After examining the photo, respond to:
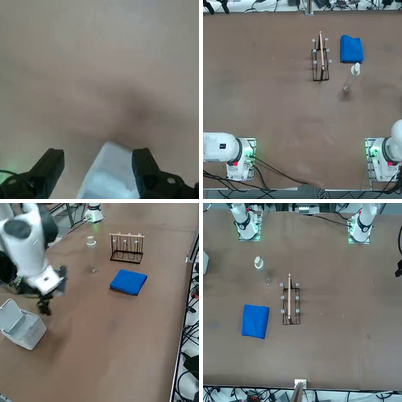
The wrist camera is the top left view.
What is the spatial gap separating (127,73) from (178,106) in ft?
0.443

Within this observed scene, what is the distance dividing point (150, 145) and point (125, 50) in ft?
0.755

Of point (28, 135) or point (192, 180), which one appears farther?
point (28, 135)

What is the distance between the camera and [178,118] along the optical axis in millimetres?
349

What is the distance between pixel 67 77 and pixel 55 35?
0.095 metres

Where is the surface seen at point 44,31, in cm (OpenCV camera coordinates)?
(-12.2, -15.1, 36.4)

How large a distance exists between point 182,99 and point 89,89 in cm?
20.7

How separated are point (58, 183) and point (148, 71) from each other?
40.1 cm

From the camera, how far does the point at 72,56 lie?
365 mm

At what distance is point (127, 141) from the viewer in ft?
1.280

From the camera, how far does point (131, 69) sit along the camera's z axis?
1.132 ft

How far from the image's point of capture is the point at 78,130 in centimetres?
41.1

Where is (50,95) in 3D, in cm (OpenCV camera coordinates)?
(-11.9, -1.0, 40.1)

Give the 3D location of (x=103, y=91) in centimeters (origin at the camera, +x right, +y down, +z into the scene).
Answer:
(1.0, -2.0, 37.0)

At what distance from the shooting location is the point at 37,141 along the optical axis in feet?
1.466

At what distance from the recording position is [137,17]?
1.039ft

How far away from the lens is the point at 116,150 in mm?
384

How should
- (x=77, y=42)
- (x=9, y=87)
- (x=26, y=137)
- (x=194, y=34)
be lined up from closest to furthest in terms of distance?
1. (x=194, y=34)
2. (x=77, y=42)
3. (x=9, y=87)
4. (x=26, y=137)

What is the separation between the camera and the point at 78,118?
40.2 centimetres

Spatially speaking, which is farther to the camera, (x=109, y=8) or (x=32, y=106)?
(x=32, y=106)

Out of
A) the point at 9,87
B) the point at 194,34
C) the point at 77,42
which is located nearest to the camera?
the point at 194,34

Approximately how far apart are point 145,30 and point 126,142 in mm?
257
